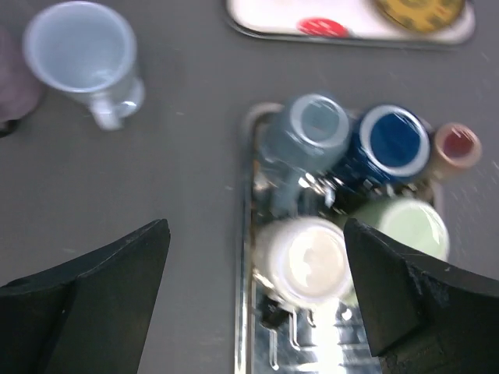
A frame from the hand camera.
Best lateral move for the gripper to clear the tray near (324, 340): left.
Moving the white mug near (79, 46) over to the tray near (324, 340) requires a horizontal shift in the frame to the right.
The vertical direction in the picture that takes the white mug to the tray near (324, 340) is down.
